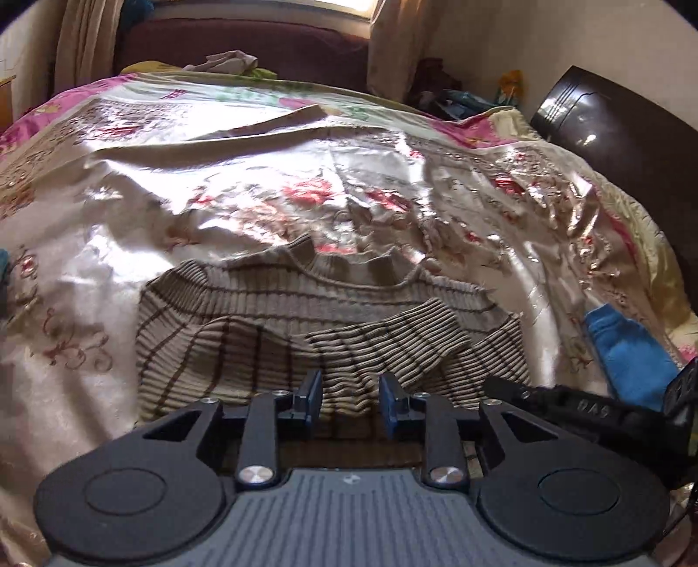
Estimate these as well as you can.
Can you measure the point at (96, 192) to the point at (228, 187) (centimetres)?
Straight line: 19.1 cm.

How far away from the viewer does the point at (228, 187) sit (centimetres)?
Estimated at 41.0 cm.

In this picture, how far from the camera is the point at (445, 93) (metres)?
1.420 m from the camera.

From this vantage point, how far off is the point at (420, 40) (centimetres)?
It's 147.2 cm away.

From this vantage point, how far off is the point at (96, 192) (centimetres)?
Close to 30.6 cm.

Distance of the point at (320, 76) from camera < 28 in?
No

